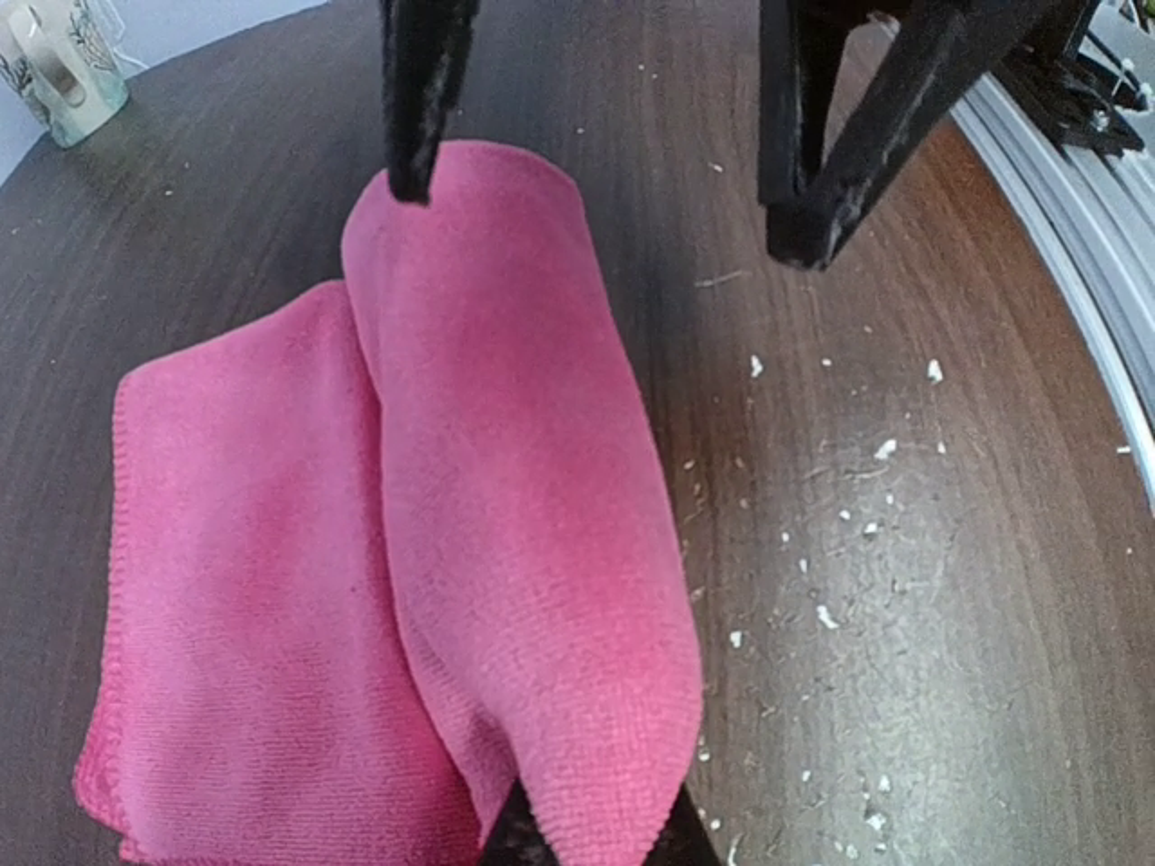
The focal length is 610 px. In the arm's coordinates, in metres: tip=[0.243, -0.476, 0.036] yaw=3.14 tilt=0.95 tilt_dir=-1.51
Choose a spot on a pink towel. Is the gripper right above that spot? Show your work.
Pink towel: at (334, 731)
Where the gripper would land: (599, 766)
Offset right in the picture ≈ -0.057 m
Offset up in the picture ≈ 0.003 m
Picture right, in the arm's axes = (cos(yaw), sin(yaw)) = (cos(3.14), sin(3.14)) = (-1.000, 0.002)
Picture up, in the arm's axes = (-sin(yaw), cos(yaw)) = (-0.002, -1.000)
Move = offset right × picture right + offset up × picture up = -0.057 × (-1.000, 0.002) + 0.003 × (-0.002, -1.000) = (0.057, -0.003) m
Goal = tip + move = (0.243, -0.476) + (0.057, -0.003) = (0.300, -0.479) m
Distance to move = √(0.057² + (-0.003)²) = 0.057 m
Lined up (within 0.02 m)? 0.057 ≥ 0.02, so no
